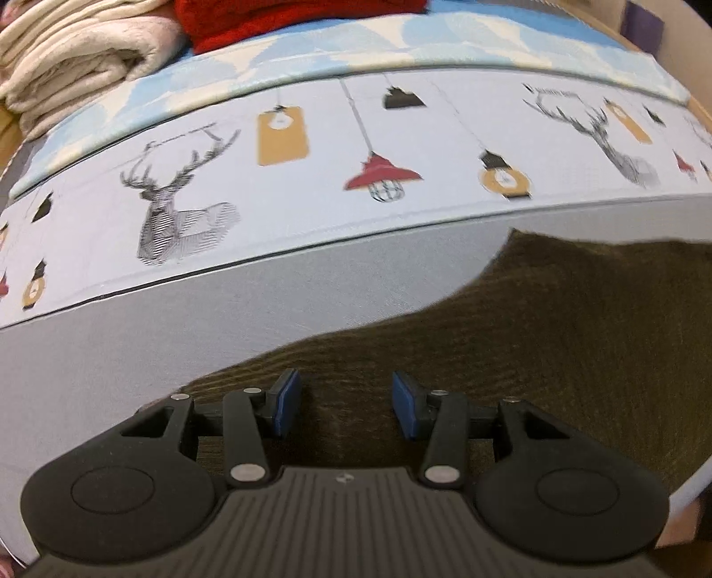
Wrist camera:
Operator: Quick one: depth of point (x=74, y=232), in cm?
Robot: 33.2 centimetres.
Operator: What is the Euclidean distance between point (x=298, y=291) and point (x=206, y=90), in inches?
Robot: It comes to 17.1 inches.
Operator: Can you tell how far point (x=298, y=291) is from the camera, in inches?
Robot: Depth: 10.5 inches.
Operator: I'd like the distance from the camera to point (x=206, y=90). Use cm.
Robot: Maybe 44.3 centimetres.
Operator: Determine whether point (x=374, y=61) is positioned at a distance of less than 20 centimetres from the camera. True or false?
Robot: False.
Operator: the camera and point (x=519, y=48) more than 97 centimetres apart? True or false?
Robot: False.
